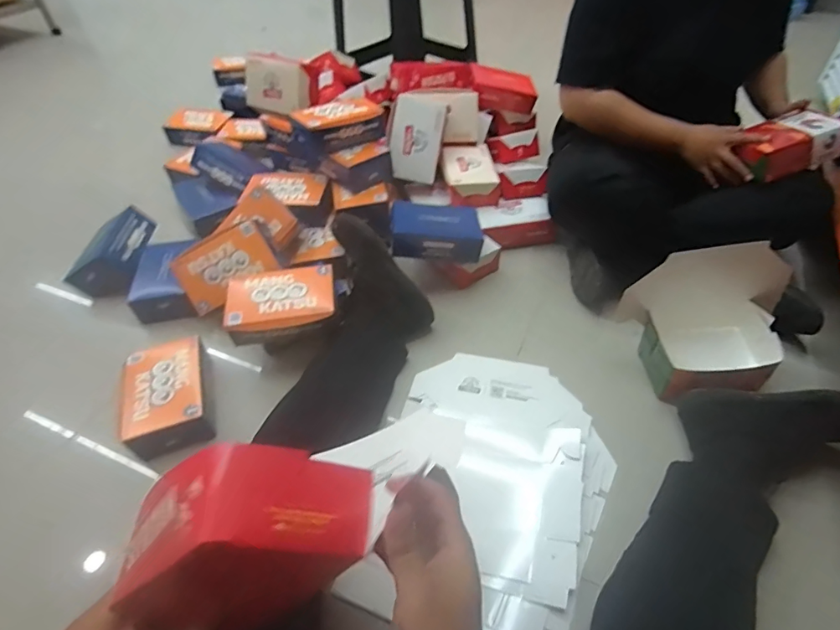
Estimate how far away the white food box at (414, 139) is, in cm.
106.8
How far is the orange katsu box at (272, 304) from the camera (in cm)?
82.8
